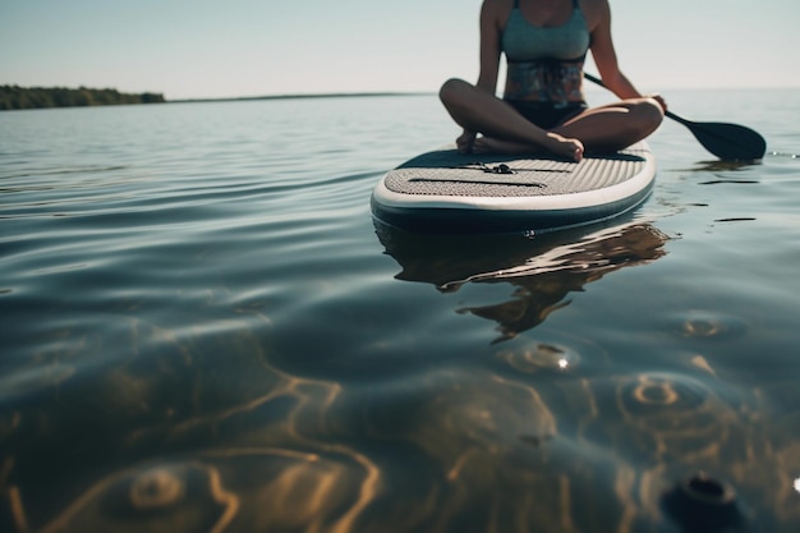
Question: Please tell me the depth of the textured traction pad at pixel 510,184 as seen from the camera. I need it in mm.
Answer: approximately 2118 millimeters

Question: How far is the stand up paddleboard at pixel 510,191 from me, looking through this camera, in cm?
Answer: approximately 204.8 centimeters

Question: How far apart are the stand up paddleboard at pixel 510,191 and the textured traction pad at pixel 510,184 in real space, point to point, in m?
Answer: approximately 0.075 meters

